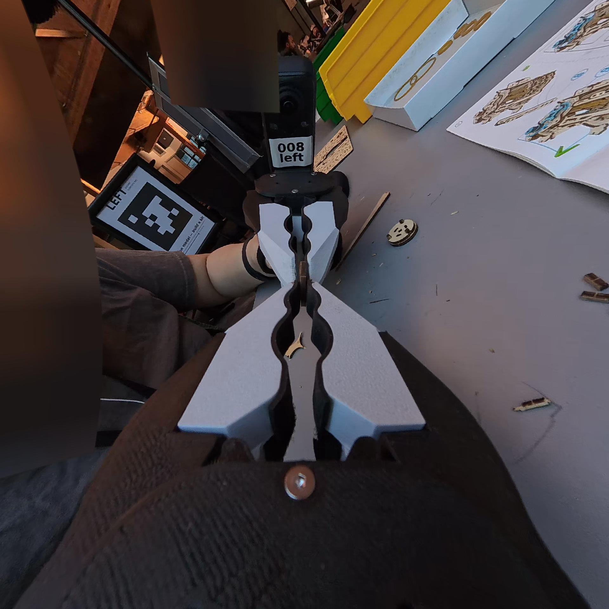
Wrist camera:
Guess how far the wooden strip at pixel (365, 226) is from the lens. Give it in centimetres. Roughly 27.6 centimetres
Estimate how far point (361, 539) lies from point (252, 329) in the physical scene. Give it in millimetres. Roughly 68 millimetres
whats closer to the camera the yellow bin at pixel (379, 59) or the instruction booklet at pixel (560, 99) The instruction booklet
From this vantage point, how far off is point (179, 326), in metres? Roughly 0.390 metres
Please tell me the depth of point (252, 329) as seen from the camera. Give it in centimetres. Roughly 9.7 centimetres
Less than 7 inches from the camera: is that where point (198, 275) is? No
